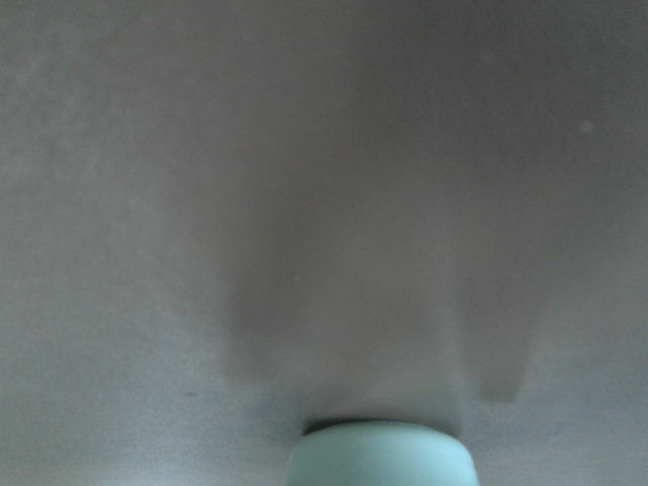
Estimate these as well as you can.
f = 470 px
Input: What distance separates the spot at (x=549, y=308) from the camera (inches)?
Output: 3.3 inches
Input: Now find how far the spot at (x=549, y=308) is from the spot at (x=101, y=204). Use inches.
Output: 2.9 inches
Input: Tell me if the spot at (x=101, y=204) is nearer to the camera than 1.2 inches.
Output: No
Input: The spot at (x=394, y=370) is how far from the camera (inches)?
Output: 4.2 inches
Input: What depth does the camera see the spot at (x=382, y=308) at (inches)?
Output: 3.3 inches
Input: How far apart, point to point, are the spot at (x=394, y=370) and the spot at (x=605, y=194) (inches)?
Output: 2.4 inches
